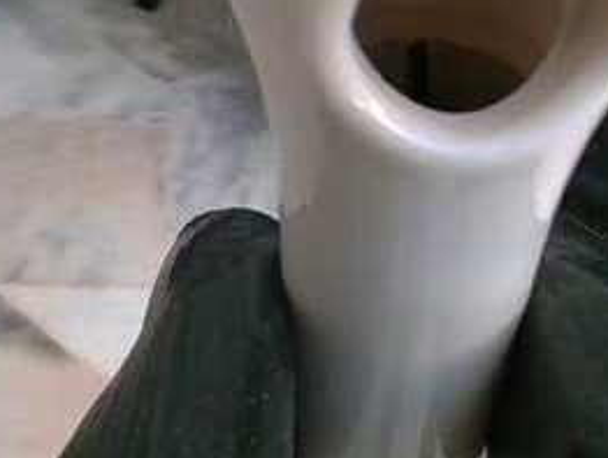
> Is the surface at (17, 419) farther from the camera than the surface at (196, 196), or is it the other way around? Format: JSON
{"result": "surface at (196, 196)"}
> Estimate the distance that separates the surface at (196, 196) and the surface at (212, 124). (in cm) Format: JSON
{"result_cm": 14.3}
> depth of the surface at (3, 219)
(in cm) Format: JSON
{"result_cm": 110.7}
